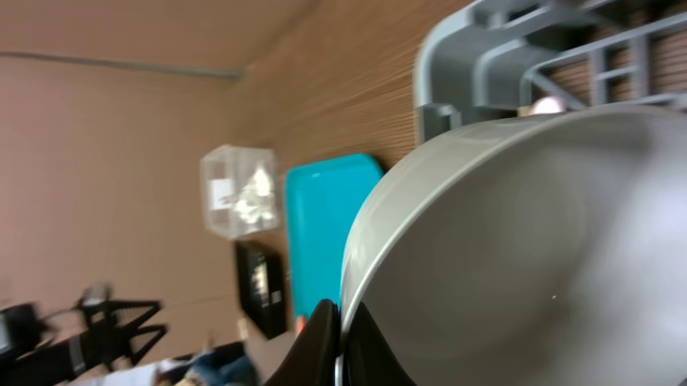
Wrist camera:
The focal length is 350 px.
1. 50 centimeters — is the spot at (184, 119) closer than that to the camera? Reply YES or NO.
NO
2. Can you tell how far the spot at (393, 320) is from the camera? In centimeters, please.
13.3 centimeters or so.
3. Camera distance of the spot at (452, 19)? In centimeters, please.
The spot at (452, 19) sits about 17.5 centimeters away.
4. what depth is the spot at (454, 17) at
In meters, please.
Roughly 0.174 meters from the viewpoint.
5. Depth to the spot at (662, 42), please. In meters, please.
Looks like 0.182 meters.
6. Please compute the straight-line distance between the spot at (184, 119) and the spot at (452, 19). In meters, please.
Straight line: 0.924 meters.
